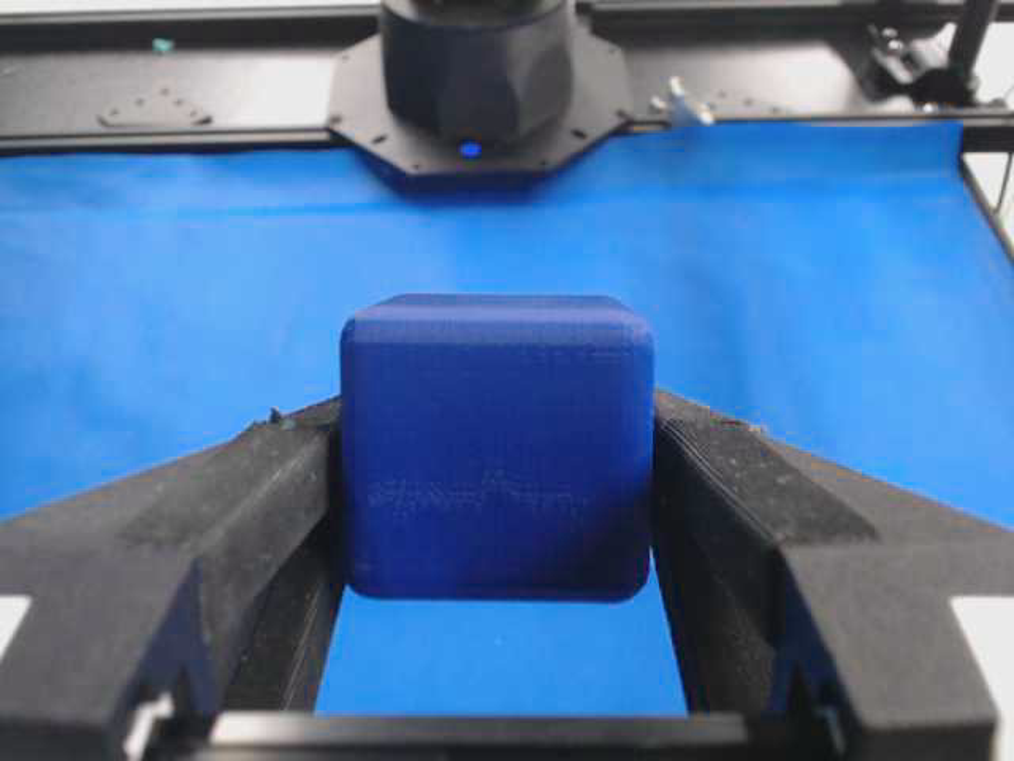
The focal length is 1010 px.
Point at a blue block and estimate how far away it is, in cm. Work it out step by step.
Location: (495, 449)
Edge pixels: (341, 448), (651, 448)
Span in the image = 651 - 341 = 310 px
Actual span ≈ 4.2 cm
Distance from the camera = focal length × actual span / span in the image = 1010 × 4.2 / 310 = 13.7 cm
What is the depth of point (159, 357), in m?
0.537
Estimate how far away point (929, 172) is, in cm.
63.5
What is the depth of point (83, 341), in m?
0.546
